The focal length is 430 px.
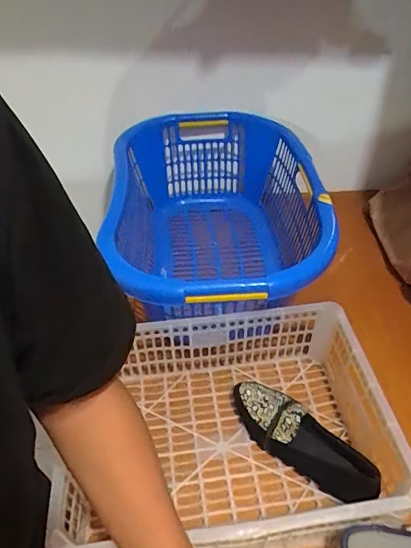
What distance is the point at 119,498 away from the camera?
41.5 centimetres

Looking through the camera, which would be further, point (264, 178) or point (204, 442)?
point (264, 178)

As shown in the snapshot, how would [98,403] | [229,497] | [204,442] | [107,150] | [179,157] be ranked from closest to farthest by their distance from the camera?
[98,403] < [229,497] < [204,442] < [179,157] < [107,150]

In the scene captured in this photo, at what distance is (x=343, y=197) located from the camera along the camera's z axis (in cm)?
113.2

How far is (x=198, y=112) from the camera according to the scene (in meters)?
1.060

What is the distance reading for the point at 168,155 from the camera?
1108 millimetres

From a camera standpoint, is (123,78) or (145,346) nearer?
(145,346)

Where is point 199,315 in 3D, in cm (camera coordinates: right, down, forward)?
(-1.0, 6.7, 70.5)

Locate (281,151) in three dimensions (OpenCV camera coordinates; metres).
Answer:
(0.177, -0.284, 1.006)

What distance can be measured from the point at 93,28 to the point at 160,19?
0.794 ft

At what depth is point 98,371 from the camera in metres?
0.377

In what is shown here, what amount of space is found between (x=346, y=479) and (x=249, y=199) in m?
0.735

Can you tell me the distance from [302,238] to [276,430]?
0.386 metres

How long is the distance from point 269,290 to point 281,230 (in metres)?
0.376

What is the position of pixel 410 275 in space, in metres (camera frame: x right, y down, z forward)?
(0.425, 0.003, 0.896)

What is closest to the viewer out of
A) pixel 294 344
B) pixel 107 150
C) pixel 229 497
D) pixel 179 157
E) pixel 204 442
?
pixel 229 497

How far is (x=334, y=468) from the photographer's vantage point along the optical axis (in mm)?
621

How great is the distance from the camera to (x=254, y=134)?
105.6cm

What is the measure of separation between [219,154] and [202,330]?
0.581m

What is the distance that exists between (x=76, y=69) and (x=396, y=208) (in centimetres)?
93.0

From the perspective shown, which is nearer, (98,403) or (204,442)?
(98,403)

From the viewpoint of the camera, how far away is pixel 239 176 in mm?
1148

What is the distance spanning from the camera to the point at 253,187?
3.741 ft
